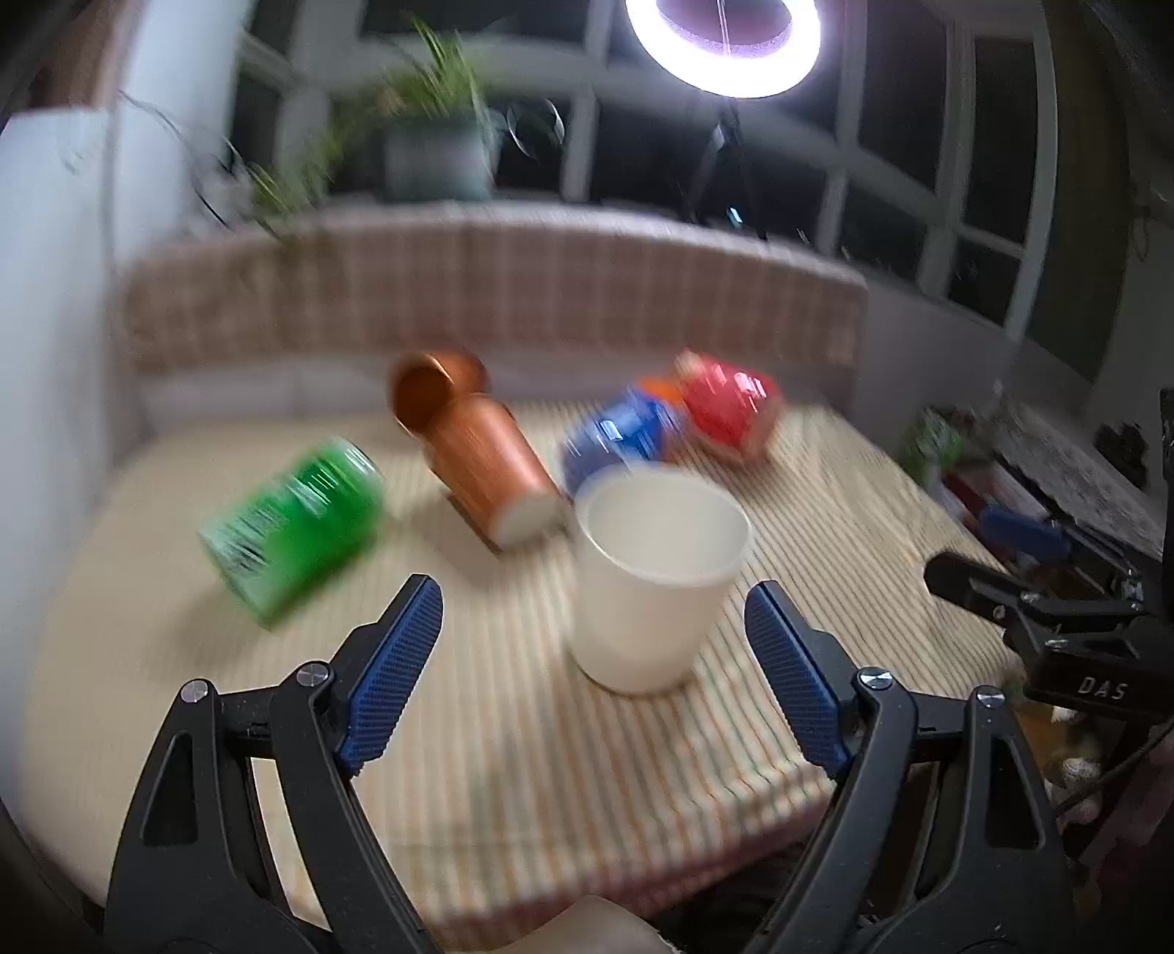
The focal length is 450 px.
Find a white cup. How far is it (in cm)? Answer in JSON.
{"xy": [662, 541], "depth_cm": 22.3}
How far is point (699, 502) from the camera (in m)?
0.211
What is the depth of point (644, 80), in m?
0.870
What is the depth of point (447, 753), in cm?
16.9
